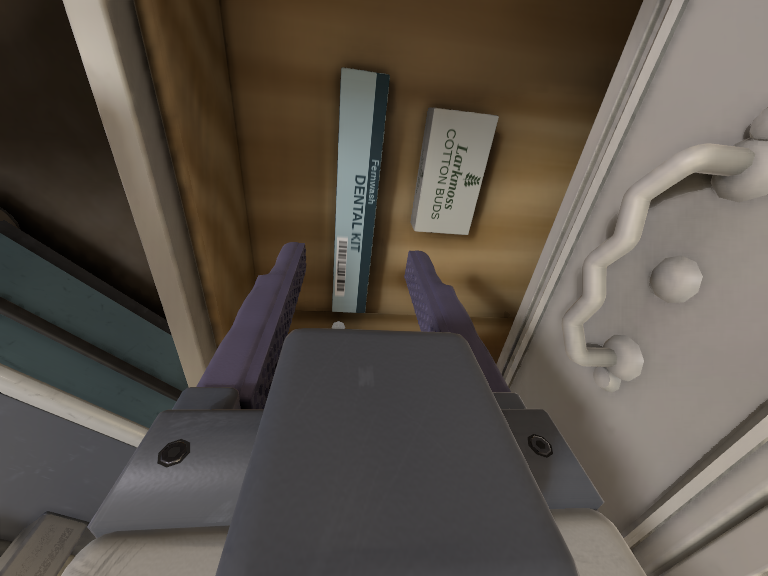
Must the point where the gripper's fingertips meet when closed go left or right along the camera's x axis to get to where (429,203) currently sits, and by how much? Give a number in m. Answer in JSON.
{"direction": "right", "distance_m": 0.049}

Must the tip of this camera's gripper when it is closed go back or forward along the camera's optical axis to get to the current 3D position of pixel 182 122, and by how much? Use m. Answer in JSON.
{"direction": "back", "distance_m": 0.023}

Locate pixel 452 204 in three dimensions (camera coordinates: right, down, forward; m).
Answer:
(0.052, -0.064, 0.231)

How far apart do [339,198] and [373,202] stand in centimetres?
2.5

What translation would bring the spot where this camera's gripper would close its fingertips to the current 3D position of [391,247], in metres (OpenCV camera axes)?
(0.022, -0.021, 0.100)

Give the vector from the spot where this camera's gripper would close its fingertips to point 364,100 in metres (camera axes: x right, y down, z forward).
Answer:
(0.003, -0.103, 0.023)

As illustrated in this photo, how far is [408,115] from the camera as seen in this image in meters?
0.216

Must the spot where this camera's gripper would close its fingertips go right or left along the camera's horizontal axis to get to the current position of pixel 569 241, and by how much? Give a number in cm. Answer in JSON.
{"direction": "right", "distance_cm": 10.4}

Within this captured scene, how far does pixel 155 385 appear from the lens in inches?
15.34

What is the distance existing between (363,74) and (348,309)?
17.4cm

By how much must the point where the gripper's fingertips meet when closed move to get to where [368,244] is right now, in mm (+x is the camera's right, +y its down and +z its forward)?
(3, -19, 73)

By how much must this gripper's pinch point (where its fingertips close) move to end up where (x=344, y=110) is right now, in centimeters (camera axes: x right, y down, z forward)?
(-1.0, -9.8, 2.5)

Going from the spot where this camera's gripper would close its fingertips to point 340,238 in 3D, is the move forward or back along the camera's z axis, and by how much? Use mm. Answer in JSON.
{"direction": "forward", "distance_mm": 69}

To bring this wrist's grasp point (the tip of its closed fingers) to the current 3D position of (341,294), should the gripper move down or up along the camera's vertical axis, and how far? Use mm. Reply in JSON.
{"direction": "down", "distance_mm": 21}

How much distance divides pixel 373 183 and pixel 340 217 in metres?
0.035

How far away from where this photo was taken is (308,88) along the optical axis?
0.203 metres

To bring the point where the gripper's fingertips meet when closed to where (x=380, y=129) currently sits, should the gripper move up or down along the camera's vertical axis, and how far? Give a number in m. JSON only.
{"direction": "up", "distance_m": 0.089}

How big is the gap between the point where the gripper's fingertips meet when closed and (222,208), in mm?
100

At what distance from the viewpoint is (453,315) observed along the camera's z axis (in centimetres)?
11.4

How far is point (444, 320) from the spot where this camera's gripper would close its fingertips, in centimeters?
7.2
